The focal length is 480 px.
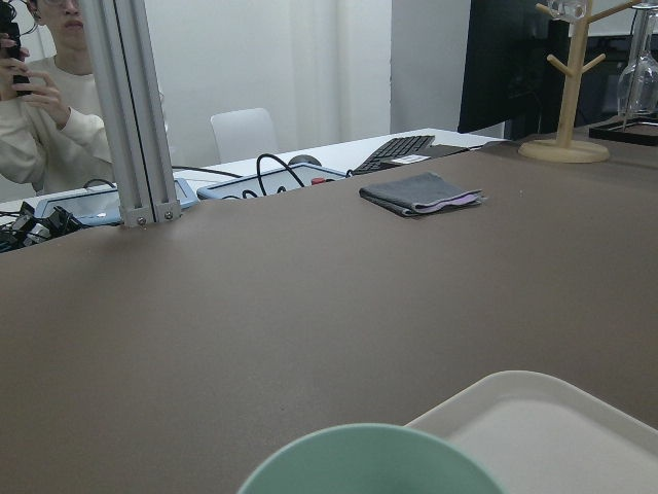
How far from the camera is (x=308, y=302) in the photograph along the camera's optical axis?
399 mm

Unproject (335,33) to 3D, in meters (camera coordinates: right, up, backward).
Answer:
(0.031, 1.122, -2.481)

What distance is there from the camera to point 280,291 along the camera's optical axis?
418 mm

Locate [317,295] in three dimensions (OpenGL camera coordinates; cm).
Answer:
(-1.1, -3.9, -40.9)

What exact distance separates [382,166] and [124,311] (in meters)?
0.726

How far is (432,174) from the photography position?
27.85 inches

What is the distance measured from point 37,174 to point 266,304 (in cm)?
126.6

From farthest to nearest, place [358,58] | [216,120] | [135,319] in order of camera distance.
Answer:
[358,58] → [216,120] → [135,319]

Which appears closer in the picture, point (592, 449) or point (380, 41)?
point (592, 449)

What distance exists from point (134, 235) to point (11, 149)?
93.7 centimetres

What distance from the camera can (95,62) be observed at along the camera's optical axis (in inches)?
19.88

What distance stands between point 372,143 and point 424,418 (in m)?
1.387

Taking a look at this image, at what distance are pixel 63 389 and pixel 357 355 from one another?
0.630 ft

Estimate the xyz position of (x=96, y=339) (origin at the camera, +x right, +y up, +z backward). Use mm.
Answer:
(-176, -67, -360)

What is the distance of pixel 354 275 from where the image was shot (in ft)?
1.452

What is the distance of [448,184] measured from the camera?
0.673 meters

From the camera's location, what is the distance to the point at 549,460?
0.237 m

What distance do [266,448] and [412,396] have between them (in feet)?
0.300

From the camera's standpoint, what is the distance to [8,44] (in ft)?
3.515

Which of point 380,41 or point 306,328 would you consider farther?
point 380,41

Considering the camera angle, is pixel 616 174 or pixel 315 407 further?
pixel 616 174

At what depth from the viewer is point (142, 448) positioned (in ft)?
0.847

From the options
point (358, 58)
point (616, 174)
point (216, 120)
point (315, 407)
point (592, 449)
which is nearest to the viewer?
point (592, 449)
